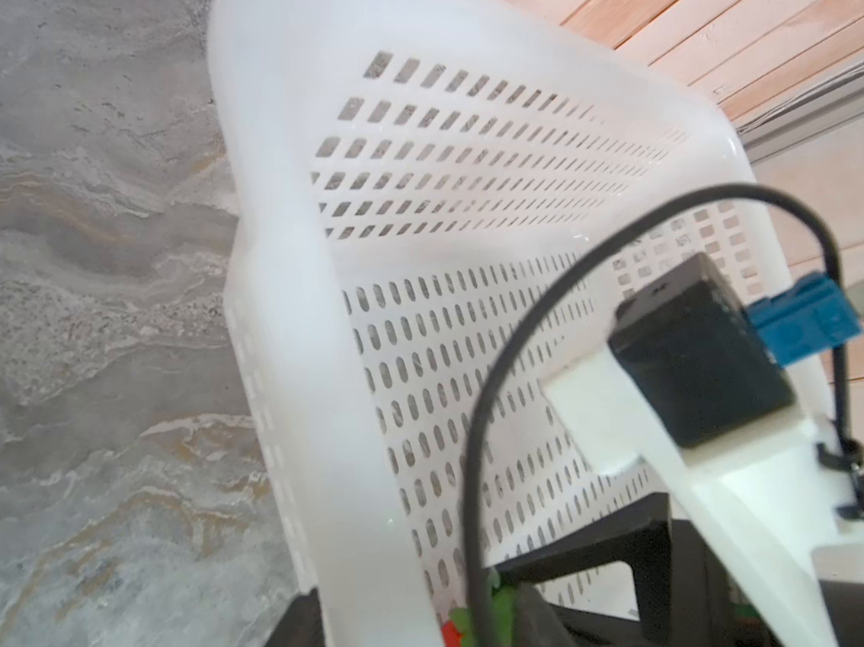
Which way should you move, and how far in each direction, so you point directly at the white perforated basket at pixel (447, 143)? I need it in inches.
Right 0.5 in, then up 2.2 in
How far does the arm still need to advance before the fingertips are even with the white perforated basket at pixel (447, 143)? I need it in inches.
5.4 in
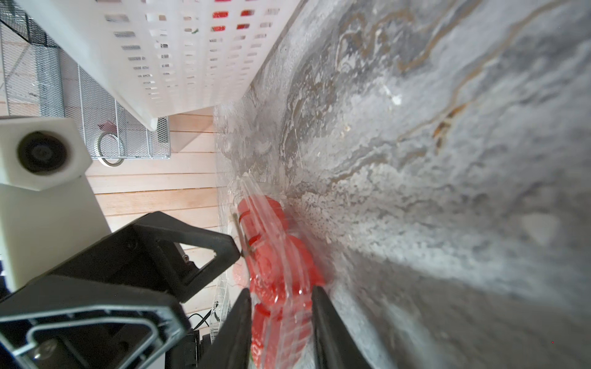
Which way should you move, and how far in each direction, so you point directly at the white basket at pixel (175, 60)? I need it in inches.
Left 2.7 in, then up 3.7 in
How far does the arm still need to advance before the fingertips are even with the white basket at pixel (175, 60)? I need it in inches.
3.2 in
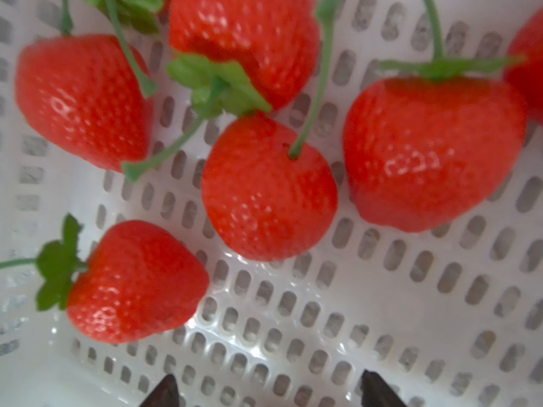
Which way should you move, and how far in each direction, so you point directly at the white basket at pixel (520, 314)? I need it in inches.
Right 3.3 in, then up 0.9 in
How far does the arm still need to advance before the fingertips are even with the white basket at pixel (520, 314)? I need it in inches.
0.4 in
